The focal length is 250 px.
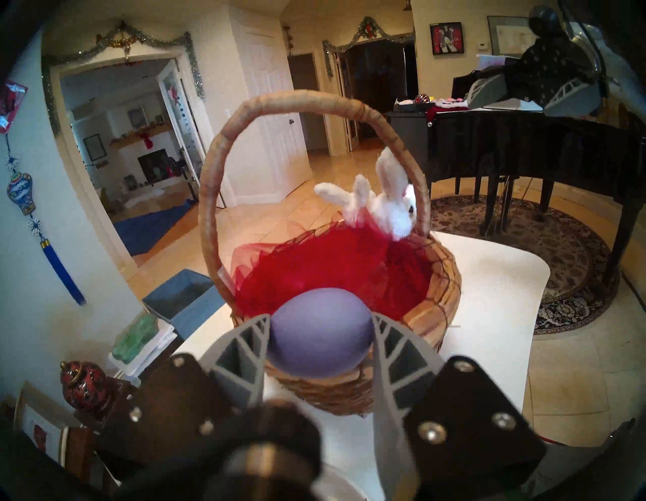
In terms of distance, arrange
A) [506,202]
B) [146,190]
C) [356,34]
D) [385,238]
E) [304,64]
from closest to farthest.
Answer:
[385,238]
[506,202]
[356,34]
[304,64]
[146,190]

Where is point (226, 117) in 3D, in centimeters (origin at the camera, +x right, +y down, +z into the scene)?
(-114.4, -159.6, 275.3)

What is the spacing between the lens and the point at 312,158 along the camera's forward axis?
15.686ft

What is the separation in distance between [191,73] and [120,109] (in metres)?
2.73

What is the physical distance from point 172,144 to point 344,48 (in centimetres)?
354.6

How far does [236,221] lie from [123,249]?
1.23 metres

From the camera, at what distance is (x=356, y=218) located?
0.30 metres

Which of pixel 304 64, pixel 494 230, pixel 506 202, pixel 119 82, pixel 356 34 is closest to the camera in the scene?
pixel 506 202

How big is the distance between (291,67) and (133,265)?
4.00 meters

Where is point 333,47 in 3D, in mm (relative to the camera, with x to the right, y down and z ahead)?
(179, -3494, 3768)

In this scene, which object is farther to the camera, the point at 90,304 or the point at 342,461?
the point at 90,304

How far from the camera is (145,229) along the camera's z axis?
328.4 cm

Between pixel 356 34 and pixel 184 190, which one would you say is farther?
pixel 184 190

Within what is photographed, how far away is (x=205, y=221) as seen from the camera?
17.8 cm

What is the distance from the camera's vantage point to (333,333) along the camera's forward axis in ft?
0.34

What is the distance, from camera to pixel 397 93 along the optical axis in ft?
13.06

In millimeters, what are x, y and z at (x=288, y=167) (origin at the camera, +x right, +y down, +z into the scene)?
(-470, -1162, 3351)

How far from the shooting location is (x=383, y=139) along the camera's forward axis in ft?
0.67

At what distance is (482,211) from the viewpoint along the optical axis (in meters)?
2.06

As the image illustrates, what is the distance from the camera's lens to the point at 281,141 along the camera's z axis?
3.16 meters

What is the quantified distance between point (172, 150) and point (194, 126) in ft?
6.19

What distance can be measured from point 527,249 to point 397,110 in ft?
4.23
